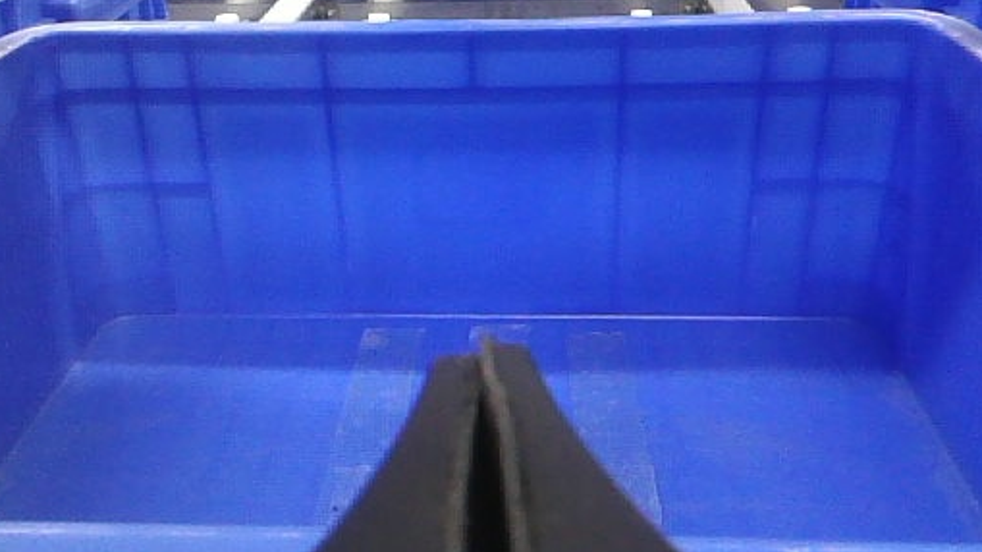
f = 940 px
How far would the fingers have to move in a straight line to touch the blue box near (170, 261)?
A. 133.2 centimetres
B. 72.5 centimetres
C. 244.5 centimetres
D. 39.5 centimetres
D. 39.5 centimetres
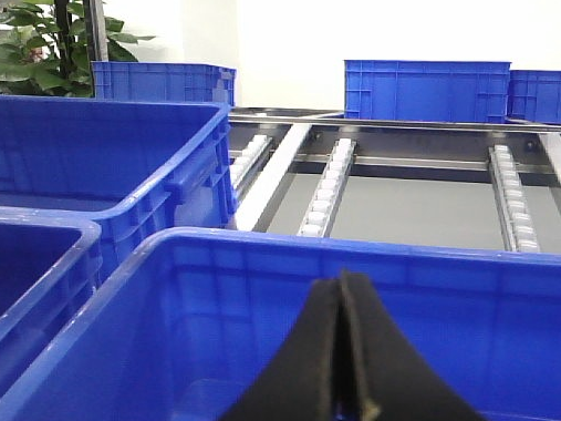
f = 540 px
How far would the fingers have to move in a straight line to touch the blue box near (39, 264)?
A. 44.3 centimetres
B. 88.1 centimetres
A. 44.3 centimetres
